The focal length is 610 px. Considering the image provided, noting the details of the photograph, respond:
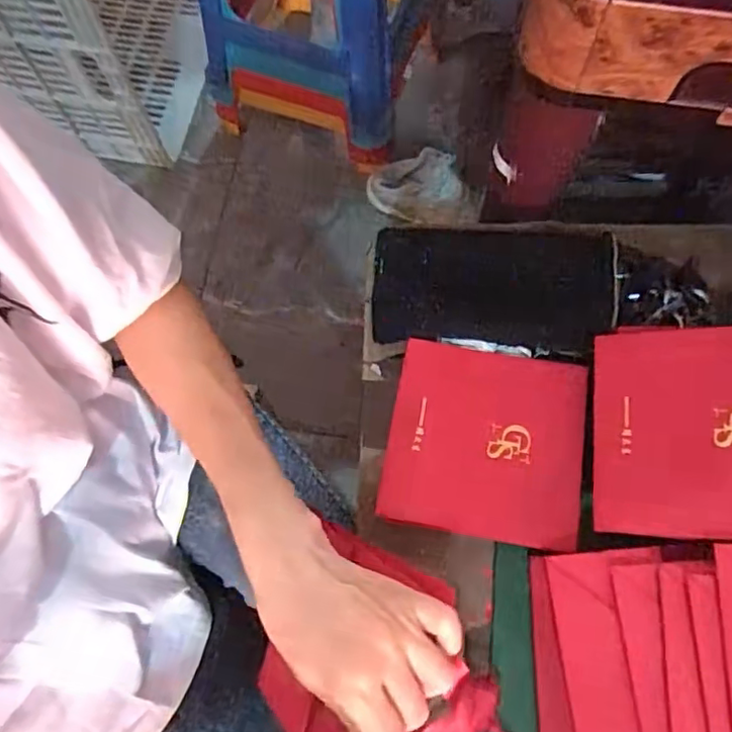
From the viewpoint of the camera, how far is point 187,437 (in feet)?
1.310

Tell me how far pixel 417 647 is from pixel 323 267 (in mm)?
829

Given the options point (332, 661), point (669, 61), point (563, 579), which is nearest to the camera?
point (332, 661)

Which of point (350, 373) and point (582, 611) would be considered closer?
point (582, 611)

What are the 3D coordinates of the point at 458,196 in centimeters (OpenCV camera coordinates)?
(15.9, -29.1, 104.0)

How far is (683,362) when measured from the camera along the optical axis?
40.5cm

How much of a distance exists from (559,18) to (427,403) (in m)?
0.263

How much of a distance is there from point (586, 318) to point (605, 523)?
164 millimetres

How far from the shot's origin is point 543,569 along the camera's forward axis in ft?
1.350

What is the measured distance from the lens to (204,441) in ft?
1.289

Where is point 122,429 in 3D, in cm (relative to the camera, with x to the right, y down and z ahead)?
(-19.0, 4.9, 47.4)

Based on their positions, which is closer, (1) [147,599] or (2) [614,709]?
(2) [614,709]

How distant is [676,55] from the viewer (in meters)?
0.350

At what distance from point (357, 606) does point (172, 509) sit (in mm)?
233

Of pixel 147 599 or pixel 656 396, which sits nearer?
pixel 656 396

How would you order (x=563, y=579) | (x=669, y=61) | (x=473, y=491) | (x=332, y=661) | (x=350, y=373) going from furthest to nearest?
(x=350, y=373) > (x=473, y=491) > (x=563, y=579) > (x=669, y=61) > (x=332, y=661)

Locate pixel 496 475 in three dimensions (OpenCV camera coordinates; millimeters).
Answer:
(95, 79, 438)

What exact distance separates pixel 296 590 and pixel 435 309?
0.839 feet

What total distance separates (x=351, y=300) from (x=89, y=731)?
2.362ft

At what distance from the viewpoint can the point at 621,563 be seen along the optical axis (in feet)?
1.235

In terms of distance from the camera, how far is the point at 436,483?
1.444ft

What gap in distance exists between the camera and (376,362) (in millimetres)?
495

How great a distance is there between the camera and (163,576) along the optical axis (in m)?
0.492
